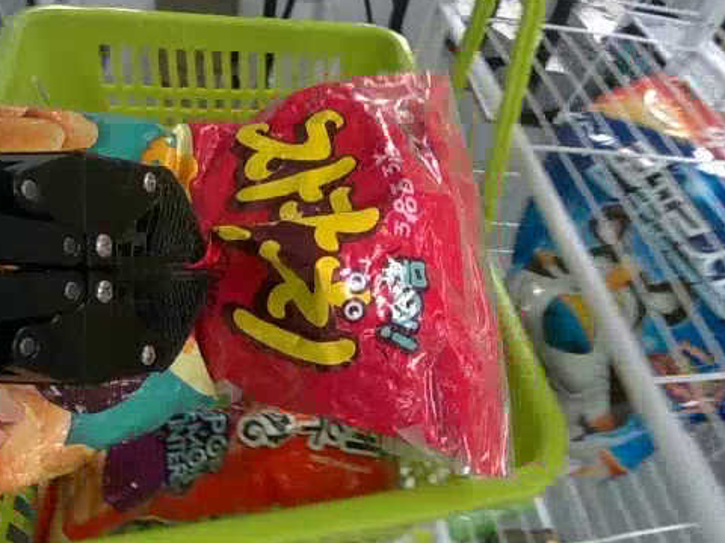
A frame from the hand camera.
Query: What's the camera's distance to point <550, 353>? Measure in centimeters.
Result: 48.0 cm.
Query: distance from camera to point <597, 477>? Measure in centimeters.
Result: 50.9 cm.
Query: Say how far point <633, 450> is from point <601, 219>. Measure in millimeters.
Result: 186 mm.
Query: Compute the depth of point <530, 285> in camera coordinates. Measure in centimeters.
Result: 51.0 cm.
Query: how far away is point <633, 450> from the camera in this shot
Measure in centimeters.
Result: 45.7 cm.
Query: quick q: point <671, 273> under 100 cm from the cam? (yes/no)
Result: Yes.
